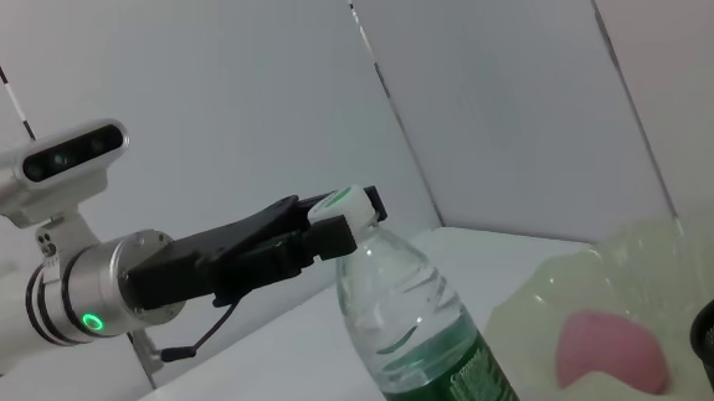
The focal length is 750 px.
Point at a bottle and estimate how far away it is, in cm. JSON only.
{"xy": [426, 344], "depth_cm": 36.6}
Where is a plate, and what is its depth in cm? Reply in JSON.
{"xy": [667, 271], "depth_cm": 55.4}
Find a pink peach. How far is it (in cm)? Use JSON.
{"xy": [612, 353], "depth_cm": 45.4}
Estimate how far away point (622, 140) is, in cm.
63.9
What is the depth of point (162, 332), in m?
0.87
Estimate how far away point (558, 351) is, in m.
0.48
